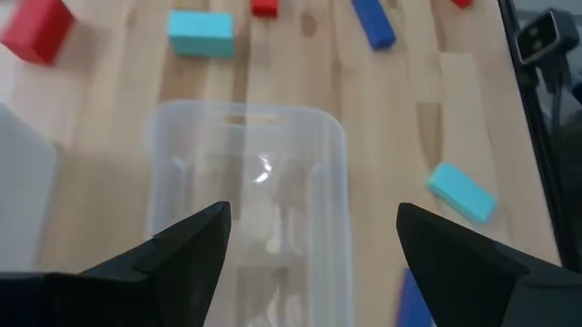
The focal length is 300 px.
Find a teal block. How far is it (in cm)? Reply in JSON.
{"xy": [449, 183], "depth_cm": 29.5}
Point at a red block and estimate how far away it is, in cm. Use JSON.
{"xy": [39, 25], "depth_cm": 26.8}
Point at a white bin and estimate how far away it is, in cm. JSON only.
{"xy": [253, 155], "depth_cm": 28.8}
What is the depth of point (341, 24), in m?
0.345
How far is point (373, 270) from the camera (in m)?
0.272
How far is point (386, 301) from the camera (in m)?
0.266
